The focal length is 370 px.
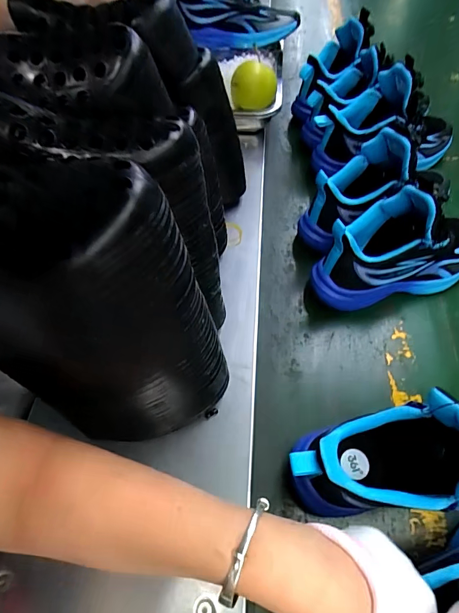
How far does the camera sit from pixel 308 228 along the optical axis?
20.31 inches

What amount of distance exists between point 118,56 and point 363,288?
342 mm

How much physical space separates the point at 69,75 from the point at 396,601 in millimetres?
434

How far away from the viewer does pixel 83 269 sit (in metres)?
0.199

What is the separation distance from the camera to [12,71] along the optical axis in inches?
12.09

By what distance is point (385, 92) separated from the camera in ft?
1.881

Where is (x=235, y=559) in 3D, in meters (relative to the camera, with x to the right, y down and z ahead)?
(0.004, 0.146, 0.215)

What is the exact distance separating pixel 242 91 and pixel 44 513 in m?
0.638

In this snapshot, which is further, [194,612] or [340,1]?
[340,1]

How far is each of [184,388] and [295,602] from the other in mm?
168

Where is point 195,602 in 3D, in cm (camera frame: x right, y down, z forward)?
(-2.8, 24.1, 30.4)

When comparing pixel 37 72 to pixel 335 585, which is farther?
pixel 37 72

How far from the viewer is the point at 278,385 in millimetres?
431

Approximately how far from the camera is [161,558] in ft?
0.751

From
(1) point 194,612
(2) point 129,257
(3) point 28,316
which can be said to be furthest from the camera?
(1) point 194,612

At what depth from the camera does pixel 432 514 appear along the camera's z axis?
36.3cm

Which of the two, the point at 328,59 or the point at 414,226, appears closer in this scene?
the point at 414,226

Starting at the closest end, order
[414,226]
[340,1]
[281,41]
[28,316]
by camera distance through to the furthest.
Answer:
[28,316], [414,226], [281,41], [340,1]

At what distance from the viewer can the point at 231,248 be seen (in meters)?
0.522

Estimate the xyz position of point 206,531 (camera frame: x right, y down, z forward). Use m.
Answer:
(-0.014, 0.134, 0.222)

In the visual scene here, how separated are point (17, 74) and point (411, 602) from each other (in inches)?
18.69

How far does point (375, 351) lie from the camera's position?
450mm

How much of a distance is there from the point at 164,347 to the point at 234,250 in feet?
0.917
